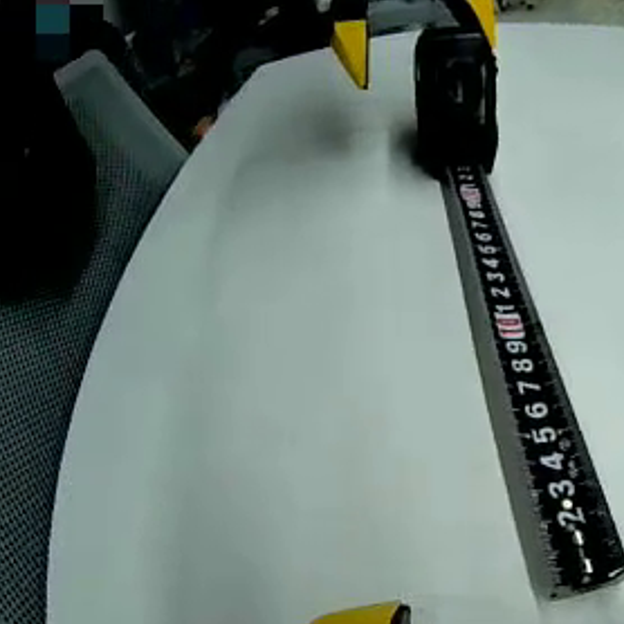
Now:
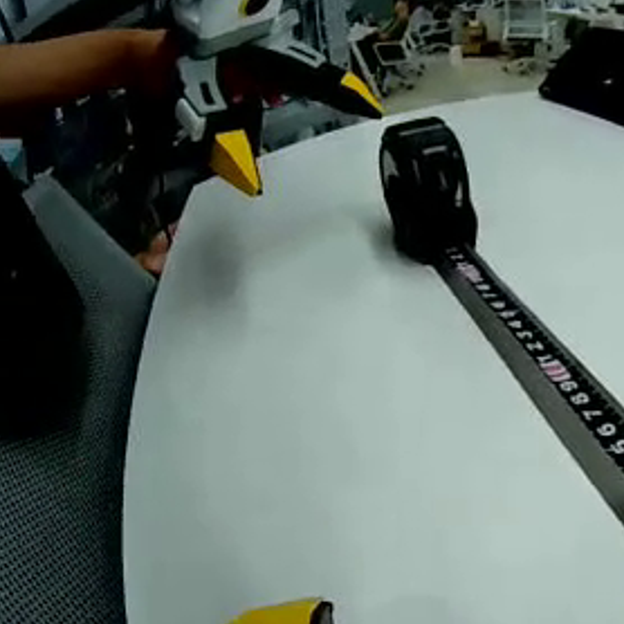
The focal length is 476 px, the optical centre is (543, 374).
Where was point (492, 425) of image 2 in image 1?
[424, 370]
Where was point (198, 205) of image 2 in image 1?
[256, 85]
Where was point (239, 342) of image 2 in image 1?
[230, 229]
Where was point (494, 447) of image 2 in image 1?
[416, 395]
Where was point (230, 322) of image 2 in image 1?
[231, 207]
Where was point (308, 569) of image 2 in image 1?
[203, 472]
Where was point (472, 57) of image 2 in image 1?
out of view
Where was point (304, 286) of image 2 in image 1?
[311, 182]
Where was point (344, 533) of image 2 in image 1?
[244, 446]
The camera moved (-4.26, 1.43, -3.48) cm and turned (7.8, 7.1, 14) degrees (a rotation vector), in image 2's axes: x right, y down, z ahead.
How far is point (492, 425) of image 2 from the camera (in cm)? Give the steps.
Match in image 1: (424, 370)
Lens distortion: small
Without the rotation = (424, 370) rotated by (-7.8, -7.1, -14) degrees = (368, 474)
Disparity in x = 368 - 492 = -124 px
Pixels from centre = 368 - 543 = -175 px
Depth = (focal length · move right - pixels from centre · move ahead) / disparity = (476 · (-4.26) - (-175) · (-3.48)) / (-124) = (-2027.76 - 609) / (-124) = -2636.76 / (-124) = 21.3 cm
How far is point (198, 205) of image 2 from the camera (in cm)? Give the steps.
Match in image 1: (256, 85)
Lens distortion: too large to triangulate
Estimated depth ≈ 42.8 cm
